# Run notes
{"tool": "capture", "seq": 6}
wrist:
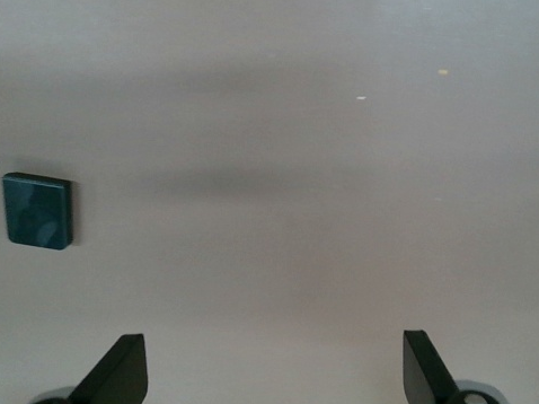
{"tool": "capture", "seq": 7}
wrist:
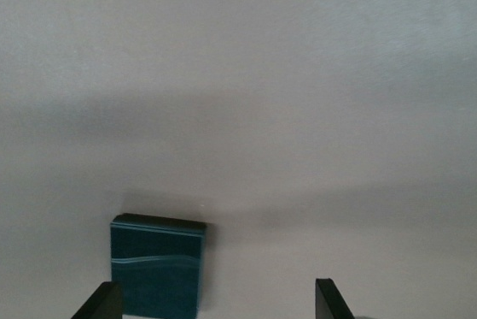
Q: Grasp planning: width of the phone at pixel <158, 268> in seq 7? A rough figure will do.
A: about 7 centimetres
